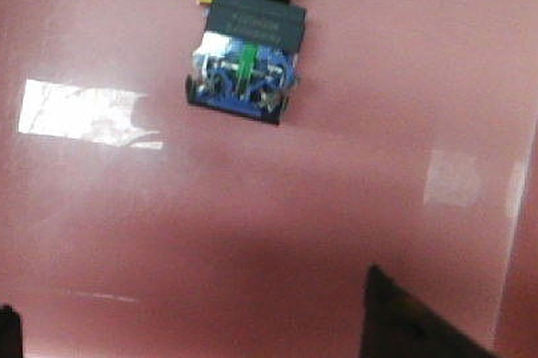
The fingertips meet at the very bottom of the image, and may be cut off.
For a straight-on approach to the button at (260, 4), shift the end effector 2.4 centimeters right and 4.3 centimeters up.
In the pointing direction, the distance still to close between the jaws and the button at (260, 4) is 12.5 centimeters.
